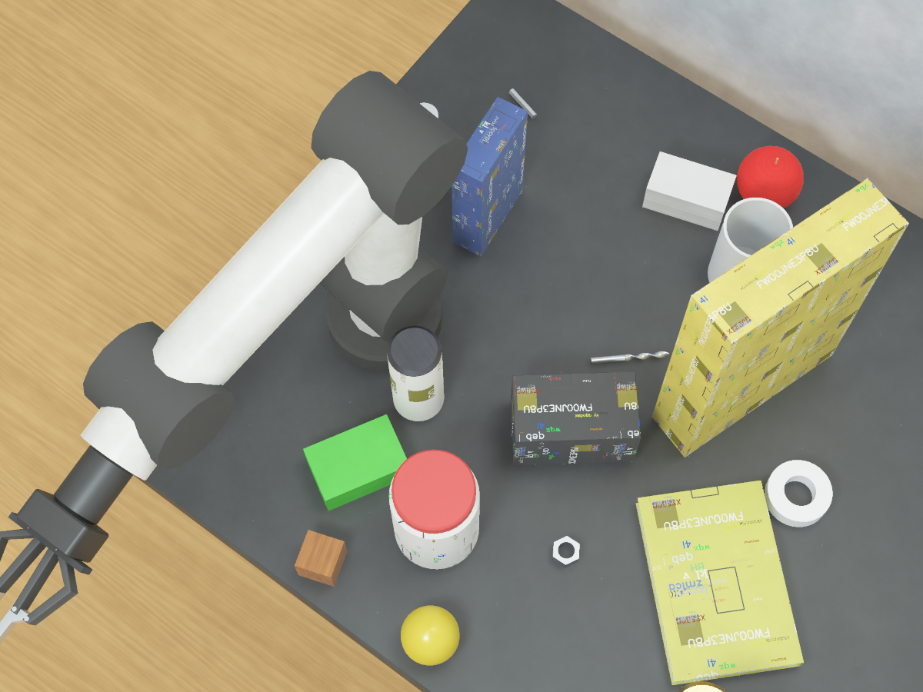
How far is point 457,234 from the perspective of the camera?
62.79 inches

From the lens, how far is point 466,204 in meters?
1.52

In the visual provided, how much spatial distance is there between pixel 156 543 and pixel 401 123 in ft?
3.78

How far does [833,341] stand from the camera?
4.935 ft

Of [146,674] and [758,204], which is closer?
[758,204]

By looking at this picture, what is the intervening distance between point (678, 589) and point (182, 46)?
1.52 meters

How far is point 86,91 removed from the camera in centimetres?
252.9

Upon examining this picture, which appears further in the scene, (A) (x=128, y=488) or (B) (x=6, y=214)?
(B) (x=6, y=214)

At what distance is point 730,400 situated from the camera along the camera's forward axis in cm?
143.0

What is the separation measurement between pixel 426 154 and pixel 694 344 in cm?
29.6

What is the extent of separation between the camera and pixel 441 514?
1358mm

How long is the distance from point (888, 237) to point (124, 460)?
0.70 m

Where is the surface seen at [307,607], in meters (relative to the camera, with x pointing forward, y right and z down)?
(2.178, -0.227, 0.385)

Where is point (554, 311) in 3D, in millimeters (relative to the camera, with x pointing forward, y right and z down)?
(1585, 100, -37)

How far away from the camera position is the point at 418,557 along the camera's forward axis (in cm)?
144.3

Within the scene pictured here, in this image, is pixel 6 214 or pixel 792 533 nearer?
pixel 792 533

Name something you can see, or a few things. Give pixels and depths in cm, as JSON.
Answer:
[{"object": "block", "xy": [321, 557], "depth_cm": 144.2}, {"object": "book", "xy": [718, 583], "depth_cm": 144.9}]

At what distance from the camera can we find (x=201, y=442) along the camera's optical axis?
1.37 m
